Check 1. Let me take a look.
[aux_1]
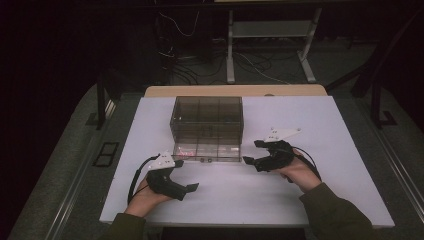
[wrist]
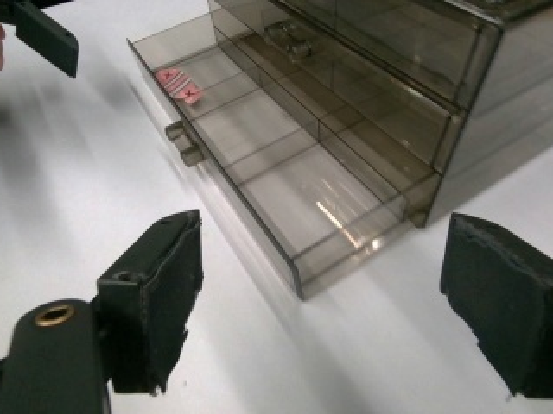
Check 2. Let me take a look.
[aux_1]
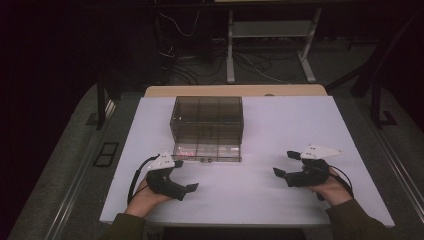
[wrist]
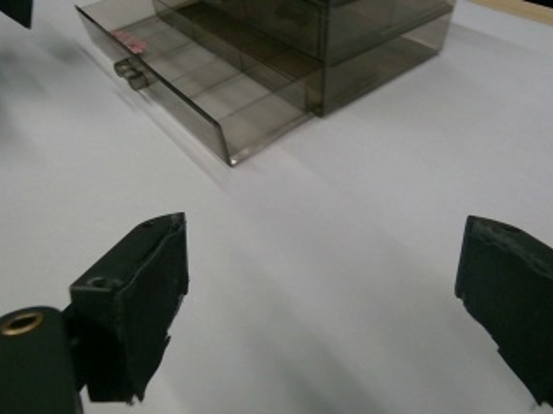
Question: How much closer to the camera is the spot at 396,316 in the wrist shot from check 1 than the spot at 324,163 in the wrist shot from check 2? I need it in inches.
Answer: 2.2 in

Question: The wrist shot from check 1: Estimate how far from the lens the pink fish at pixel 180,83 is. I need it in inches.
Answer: about 11.2 in

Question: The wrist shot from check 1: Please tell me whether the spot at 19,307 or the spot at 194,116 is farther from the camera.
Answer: the spot at 194,116

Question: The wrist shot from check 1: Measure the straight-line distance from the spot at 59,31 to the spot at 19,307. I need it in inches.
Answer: about 6.1 in

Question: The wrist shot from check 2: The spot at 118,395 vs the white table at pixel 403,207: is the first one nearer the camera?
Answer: yep

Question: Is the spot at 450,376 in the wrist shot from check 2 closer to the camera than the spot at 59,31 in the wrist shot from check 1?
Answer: yep

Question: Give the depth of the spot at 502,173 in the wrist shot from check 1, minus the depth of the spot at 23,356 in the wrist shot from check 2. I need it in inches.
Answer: 5.6 in

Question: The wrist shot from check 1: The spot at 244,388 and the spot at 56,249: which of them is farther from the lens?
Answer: the spot at 56,249

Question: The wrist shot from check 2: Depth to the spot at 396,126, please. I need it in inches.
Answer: about 9.2 in

